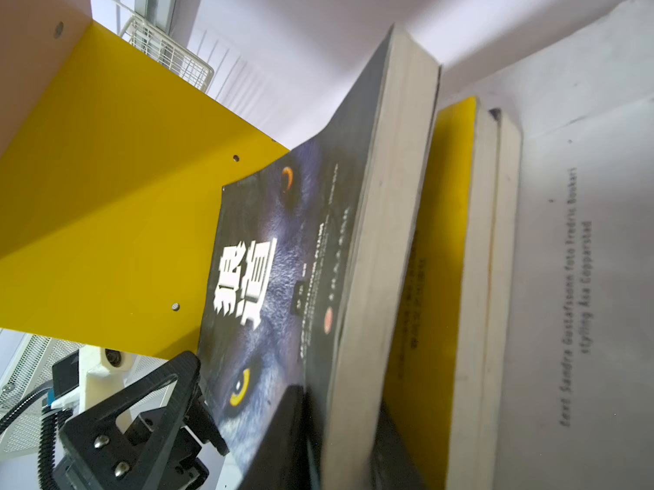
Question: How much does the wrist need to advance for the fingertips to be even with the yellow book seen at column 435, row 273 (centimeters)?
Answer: Roughly 2 centimeters.

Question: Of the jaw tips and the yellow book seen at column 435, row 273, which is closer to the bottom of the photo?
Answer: The jaw tips.

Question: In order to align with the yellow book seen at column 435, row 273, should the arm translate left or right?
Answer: Right.

